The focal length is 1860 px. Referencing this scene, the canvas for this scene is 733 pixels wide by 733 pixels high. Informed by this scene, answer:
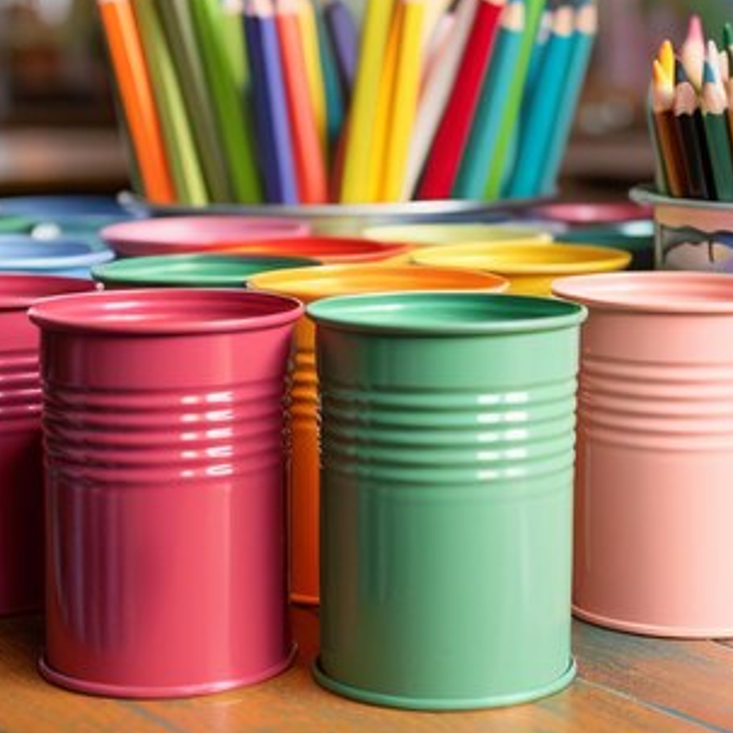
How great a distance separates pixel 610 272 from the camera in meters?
0.88

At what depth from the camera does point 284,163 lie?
113cm

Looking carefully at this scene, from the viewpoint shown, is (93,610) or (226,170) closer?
(93,610)

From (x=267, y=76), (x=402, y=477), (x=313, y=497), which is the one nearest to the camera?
(x=402, y=477)

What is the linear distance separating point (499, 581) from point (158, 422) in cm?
13

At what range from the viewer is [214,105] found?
1.14 metres

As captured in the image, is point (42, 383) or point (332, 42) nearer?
point (42, 383)

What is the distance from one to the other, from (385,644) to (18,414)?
20 centimetres

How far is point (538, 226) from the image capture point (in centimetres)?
109

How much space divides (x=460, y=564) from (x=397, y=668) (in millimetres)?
44

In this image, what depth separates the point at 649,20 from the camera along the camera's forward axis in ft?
15.7

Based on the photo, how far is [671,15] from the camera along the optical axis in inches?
186

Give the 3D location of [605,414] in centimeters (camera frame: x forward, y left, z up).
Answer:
(75, -10, -2)

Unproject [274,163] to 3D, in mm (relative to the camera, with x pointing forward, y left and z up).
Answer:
(1130, 56, 124)

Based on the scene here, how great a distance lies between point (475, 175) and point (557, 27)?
0.11m

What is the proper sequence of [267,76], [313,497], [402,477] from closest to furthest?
1. [402,477]
2. [313,497]
3. [267,76]

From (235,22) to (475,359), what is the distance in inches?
20.2

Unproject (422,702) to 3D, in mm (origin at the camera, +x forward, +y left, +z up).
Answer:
(668, -20, -119)

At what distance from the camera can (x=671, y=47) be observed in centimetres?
86

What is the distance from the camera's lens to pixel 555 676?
2.26 feet

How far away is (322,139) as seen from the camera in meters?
1.15

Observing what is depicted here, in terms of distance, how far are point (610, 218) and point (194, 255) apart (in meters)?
0.40

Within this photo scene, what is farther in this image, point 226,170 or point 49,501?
point 226,170
